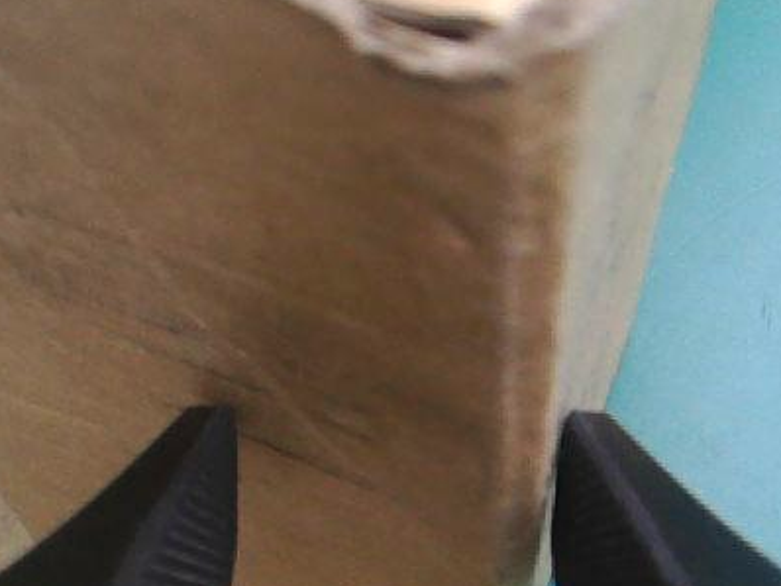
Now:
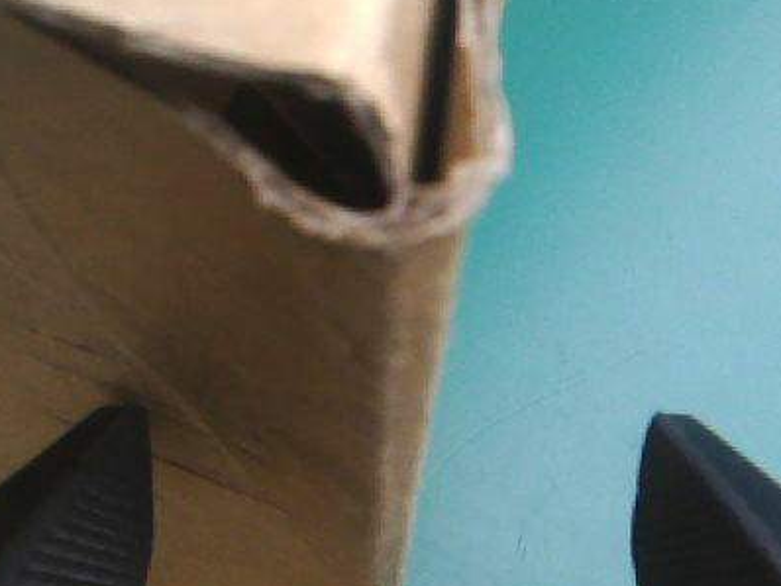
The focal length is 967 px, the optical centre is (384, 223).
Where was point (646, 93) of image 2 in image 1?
out of view
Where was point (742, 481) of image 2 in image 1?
on the gripper
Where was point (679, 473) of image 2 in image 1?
on the gripper
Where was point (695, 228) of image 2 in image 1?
out of view
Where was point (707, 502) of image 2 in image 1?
on the gripper
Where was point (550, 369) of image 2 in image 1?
out of view
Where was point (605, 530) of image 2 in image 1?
out of view
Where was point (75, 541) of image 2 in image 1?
on the gripper
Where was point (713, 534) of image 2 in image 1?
on the gripper
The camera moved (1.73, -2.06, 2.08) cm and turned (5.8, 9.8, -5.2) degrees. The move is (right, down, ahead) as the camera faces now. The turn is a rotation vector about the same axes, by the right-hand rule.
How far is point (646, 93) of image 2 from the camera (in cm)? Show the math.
In image 1: out of view, so can't triangulate
Depth ≈ 29.9 cm
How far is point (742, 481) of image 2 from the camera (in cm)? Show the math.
In image 1: it moves with the camera, so can't triangulate
Depth ≈ 10.0 cm
